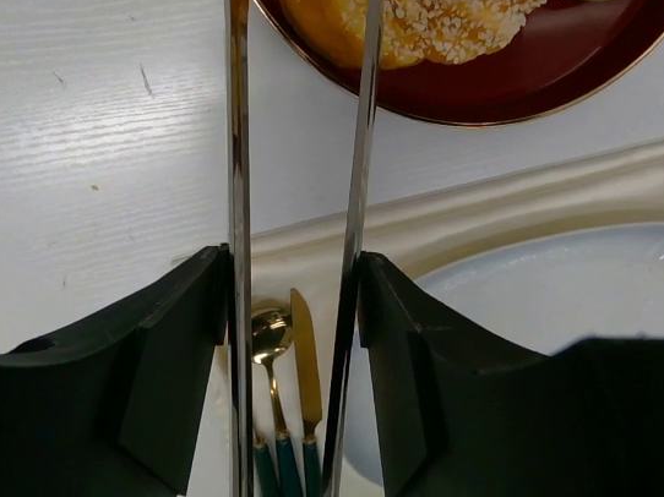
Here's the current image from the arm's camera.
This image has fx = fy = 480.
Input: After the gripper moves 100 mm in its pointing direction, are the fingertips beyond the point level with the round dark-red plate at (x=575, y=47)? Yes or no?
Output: no
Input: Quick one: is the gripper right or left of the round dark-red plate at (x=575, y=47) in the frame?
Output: left
